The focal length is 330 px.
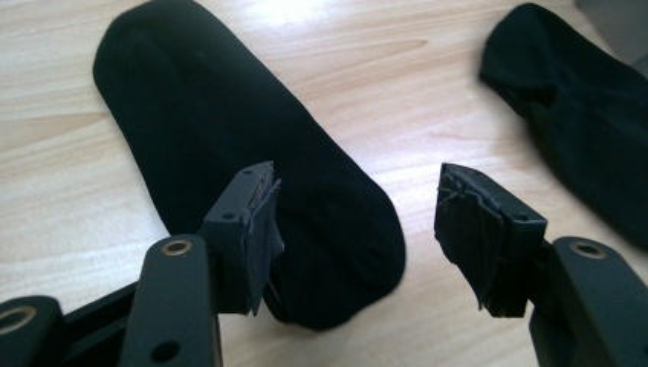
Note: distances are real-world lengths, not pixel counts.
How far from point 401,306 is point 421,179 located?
2.43 inches

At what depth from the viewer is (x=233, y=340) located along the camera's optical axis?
5.10 inches

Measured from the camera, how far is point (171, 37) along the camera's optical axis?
0.550ft

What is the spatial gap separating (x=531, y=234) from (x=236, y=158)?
0.392 feet

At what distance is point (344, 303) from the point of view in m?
0.139

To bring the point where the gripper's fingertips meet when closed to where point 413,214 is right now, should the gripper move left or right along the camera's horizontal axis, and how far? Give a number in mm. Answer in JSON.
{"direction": "right", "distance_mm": 33}

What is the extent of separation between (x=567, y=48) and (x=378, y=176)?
6.00 inches

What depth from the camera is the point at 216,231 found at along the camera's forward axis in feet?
0.239

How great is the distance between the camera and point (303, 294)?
5.41 inches

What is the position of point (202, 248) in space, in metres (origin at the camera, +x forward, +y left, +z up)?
(0.069, 0.025, -0.014)

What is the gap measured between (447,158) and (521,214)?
0.337 feet

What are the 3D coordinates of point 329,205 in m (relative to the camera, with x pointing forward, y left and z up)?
(0.152, -0.003, -0.010)

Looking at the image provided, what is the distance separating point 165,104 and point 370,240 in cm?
11.5

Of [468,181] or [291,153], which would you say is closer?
[468,181]

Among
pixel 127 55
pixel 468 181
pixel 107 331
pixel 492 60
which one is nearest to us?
pixel 107 331

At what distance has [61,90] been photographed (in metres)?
0.154

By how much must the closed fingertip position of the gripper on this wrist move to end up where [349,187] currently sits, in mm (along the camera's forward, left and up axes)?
(44, -2, 5)

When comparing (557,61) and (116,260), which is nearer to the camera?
(116,260)

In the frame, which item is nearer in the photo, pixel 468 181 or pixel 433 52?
pixel 468 181

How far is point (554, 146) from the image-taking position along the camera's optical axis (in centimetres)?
17.4

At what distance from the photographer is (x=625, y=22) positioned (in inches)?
8.11

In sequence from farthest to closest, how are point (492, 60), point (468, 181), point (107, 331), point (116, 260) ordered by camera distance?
point (492, 60), point (116, 260), point (468, 181), point (107, 331)

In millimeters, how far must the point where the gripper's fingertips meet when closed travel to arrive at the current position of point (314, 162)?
49

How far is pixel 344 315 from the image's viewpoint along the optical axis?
0.138m

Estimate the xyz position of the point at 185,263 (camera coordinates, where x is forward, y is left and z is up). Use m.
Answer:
(0.064, 0.027, -0.016)

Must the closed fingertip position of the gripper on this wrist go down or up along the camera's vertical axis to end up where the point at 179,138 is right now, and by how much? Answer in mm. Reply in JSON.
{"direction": "up", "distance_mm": 27}

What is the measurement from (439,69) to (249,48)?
0.109m
